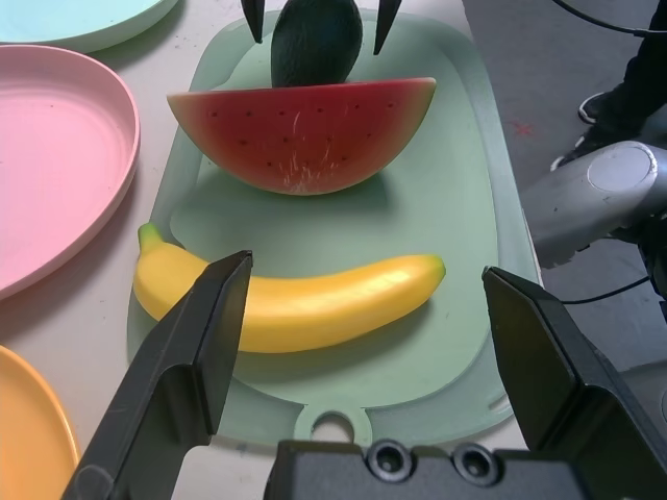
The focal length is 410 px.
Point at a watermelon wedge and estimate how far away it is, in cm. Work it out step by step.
Position in the image: (318, 140)
Opposite edges: (198, 146), (415, 133)
Apparent size = sqrt((415 - 198)^2 + (146 - 133)^2) = 217 px
True size ≈ 10.6 cm
Depth = focal length * true size / apparent size = 410 * 10.6 / 217 = 20.0 cm
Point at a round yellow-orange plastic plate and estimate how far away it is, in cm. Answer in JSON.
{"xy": [38, 442], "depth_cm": 16.5}
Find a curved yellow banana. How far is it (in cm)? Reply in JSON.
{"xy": [295, 315], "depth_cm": 17.1}
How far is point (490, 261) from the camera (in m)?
0.208
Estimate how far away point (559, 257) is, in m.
0.493
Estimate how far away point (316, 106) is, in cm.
18.7
